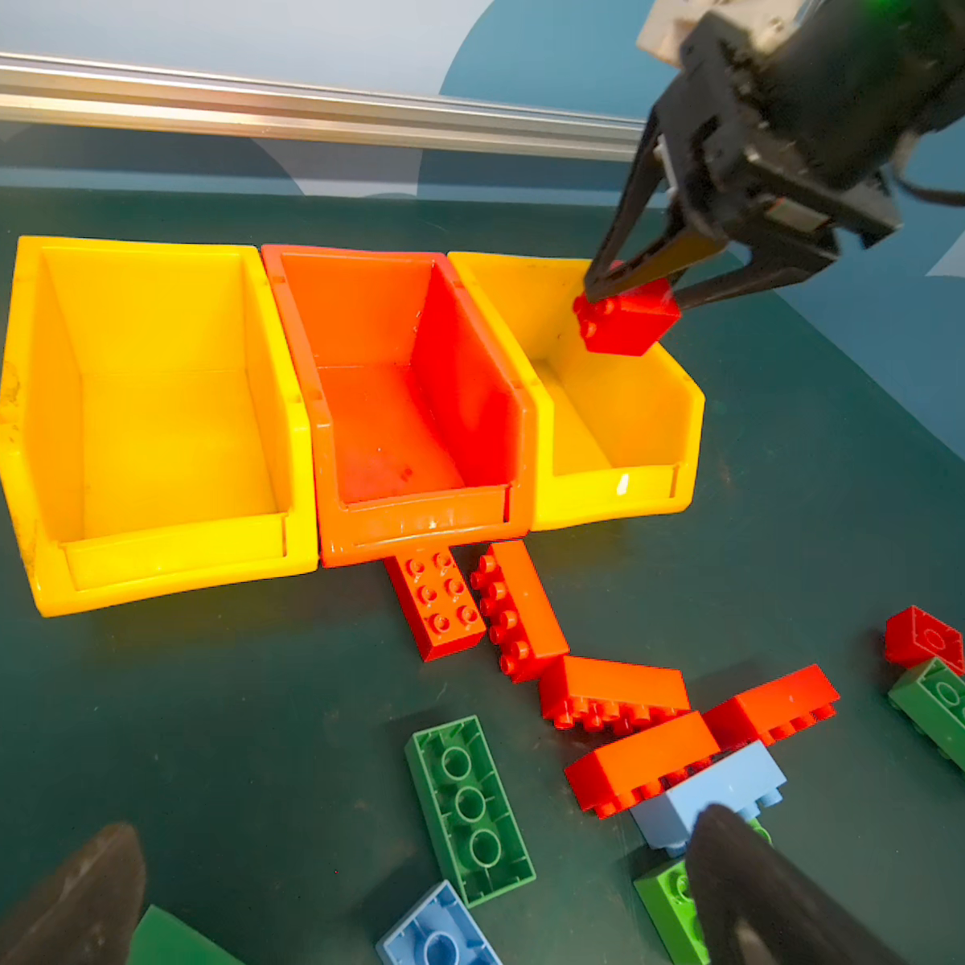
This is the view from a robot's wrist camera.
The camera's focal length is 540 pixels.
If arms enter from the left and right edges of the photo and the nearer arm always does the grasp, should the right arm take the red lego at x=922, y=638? Yes.
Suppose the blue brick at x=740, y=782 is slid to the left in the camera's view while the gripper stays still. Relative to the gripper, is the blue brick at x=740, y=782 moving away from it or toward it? Toward it.
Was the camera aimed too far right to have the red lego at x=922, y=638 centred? No.
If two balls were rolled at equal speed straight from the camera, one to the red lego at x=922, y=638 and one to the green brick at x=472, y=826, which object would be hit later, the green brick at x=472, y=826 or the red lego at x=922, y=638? The red lego.
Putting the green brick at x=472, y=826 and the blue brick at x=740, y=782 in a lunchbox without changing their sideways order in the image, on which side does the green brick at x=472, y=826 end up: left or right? Left.
